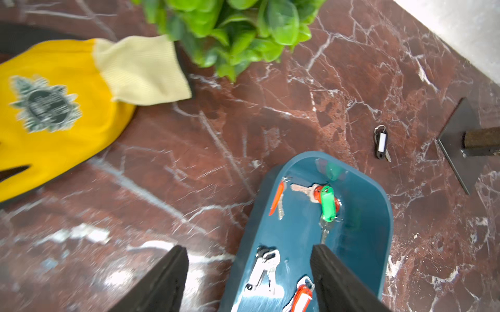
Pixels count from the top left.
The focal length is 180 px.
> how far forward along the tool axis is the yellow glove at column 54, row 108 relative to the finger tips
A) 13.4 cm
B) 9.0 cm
B)
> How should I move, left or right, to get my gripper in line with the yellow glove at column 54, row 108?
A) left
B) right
A)
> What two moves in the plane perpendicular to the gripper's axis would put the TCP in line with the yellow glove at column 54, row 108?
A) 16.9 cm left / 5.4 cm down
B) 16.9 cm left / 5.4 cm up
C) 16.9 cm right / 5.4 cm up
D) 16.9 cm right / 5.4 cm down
B)
